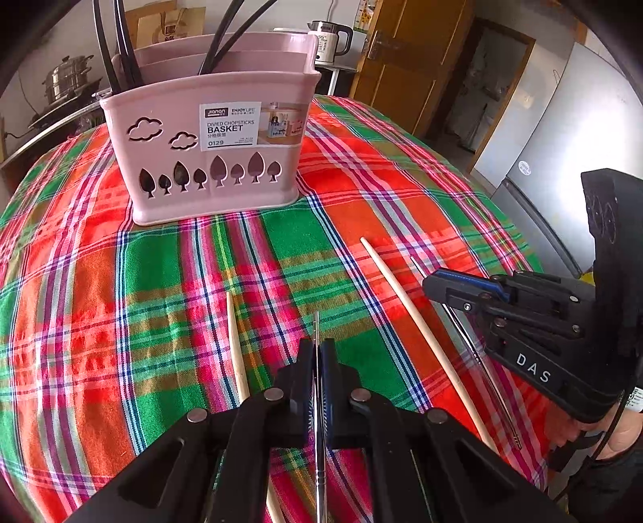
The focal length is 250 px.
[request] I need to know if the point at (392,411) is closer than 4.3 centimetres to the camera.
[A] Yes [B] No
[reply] B
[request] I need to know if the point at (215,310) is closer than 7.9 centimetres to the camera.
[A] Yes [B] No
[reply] B
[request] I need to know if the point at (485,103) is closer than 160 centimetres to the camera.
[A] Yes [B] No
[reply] B
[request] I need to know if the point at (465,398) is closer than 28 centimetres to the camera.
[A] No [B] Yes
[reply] B
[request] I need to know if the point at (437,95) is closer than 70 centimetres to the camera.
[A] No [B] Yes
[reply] A
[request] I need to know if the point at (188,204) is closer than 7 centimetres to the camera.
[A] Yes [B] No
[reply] B
